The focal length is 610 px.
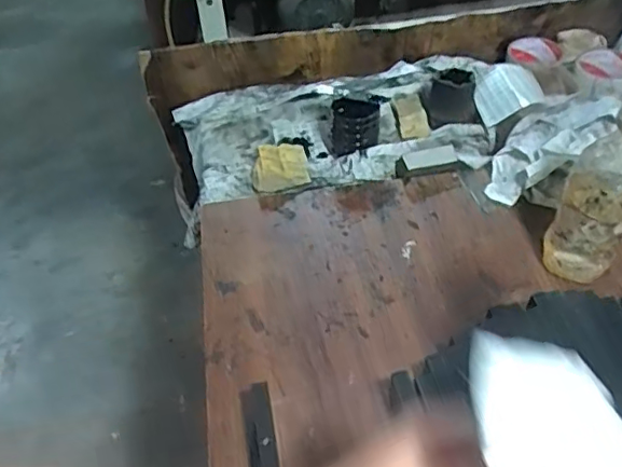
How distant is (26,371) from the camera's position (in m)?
1.720

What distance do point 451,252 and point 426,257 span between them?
2.8 cm

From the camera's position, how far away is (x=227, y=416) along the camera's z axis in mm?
573

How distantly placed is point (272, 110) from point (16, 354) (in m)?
1.264

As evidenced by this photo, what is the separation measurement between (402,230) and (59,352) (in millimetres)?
1324

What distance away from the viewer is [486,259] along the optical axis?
675 millimetres

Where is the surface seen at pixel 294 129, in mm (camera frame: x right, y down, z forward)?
(-23, -147, 870)

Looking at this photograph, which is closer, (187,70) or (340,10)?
(187,70)

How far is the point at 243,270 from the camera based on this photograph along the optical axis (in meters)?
0.671

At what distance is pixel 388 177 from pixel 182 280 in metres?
1.042

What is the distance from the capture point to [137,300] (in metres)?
1.760

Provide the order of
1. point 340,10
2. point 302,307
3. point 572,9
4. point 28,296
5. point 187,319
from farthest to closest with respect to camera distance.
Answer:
1. point 28,296
2. point 187,319
3. point 340,10
4. point 572,9
5. point 302,307

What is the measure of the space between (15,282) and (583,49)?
1.726 meters

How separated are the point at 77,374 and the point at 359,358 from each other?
132.7 cm

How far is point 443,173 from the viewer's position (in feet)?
2.496

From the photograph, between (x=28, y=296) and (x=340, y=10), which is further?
(x=28, y=296)

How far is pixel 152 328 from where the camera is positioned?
5.577 ft

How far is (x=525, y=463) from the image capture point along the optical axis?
0.262m

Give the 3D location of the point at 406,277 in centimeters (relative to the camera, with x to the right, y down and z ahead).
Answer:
(10.4, 4.8, 66.5)

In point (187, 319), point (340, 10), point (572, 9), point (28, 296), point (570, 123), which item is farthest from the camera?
point (28, 296)

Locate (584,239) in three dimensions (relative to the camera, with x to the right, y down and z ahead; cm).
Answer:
(26.7, 0.6, 59.8)

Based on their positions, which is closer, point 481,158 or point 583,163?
point 583,163

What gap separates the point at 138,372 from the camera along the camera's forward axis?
1.719m
